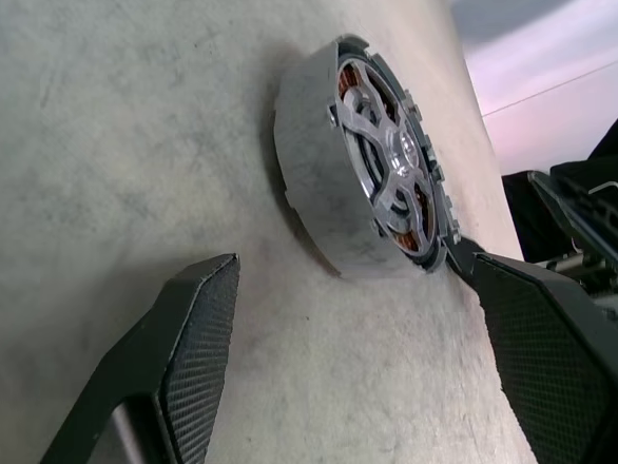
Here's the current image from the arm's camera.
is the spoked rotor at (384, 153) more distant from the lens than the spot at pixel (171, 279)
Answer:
yes
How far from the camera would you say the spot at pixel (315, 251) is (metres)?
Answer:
0.132
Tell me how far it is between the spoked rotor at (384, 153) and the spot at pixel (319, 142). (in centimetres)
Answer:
3.1
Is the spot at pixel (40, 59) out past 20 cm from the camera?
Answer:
no
